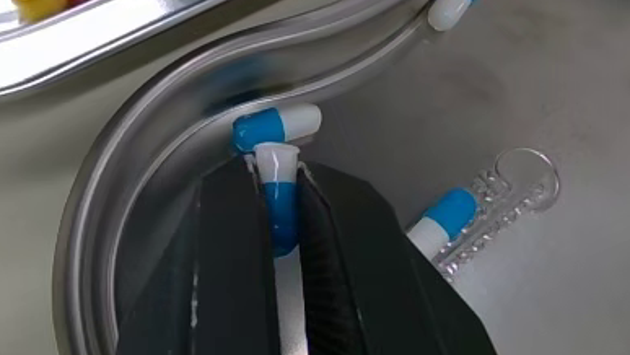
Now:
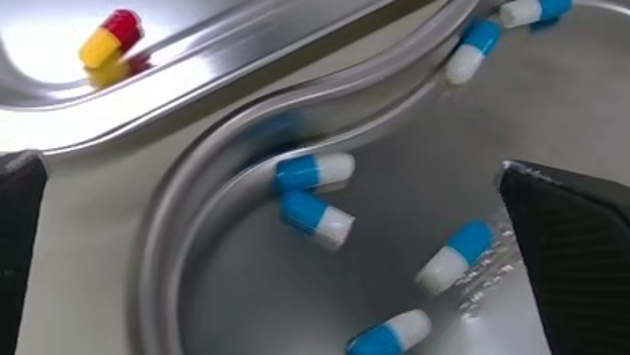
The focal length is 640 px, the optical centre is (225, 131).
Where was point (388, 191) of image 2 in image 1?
[359, 150]
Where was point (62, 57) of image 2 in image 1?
out of view
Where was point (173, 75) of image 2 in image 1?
[116, 10]
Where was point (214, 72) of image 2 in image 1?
[165, 7]
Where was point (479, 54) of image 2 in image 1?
out of view
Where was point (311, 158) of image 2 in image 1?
[274, 111]
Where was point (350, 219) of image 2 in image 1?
hidden
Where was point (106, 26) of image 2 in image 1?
out of view
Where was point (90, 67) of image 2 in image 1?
out of view
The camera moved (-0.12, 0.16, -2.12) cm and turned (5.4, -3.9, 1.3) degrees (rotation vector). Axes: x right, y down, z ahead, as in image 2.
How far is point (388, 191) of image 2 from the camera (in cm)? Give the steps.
In image 1: (359, 150)
Lens distortion: small
Without the rotation = (359, 150) rotated by (-5.4, 3.9, -1.3) degrees = (407, 208)
Parallax in x = 407 - 388 = 19 px
Pixels from centre = 407 - 225 = 182 px
Depth = (focal length * move right - pixels from centre * move ahead) / parallax = (640 * (-0.12) - 182 * (-2.12)) / 19 = (-76.8 - (-385.84)) / 19 = 309.04 / 19 = 16.3 cm
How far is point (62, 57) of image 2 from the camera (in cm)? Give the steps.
In image 1: out of view, so can't triangulate
Depth: about 18.0 cm
